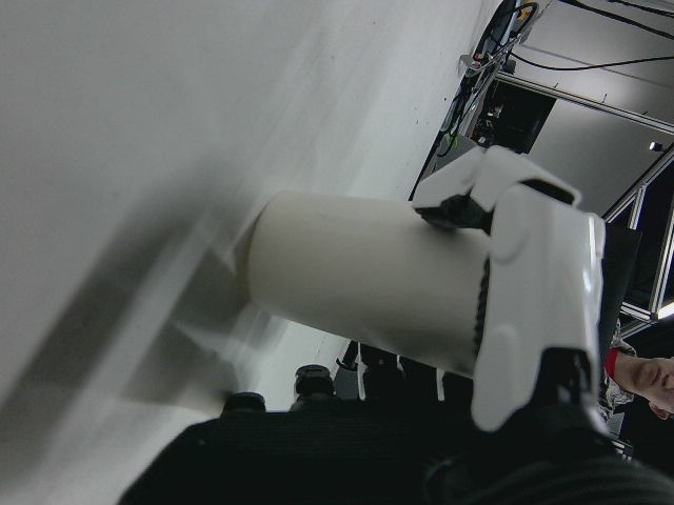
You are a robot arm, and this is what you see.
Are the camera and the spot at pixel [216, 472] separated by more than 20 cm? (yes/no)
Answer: No.
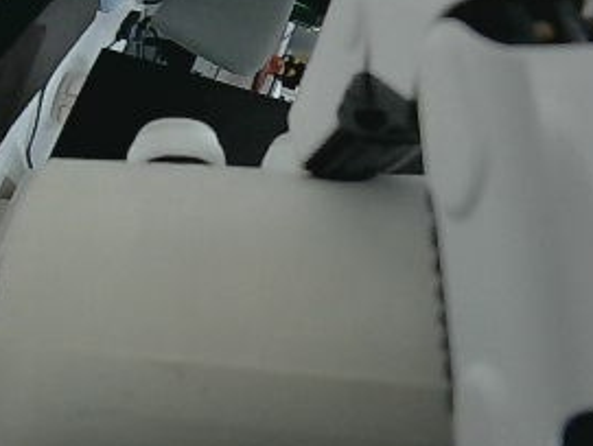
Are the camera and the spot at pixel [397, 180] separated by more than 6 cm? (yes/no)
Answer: Yes.
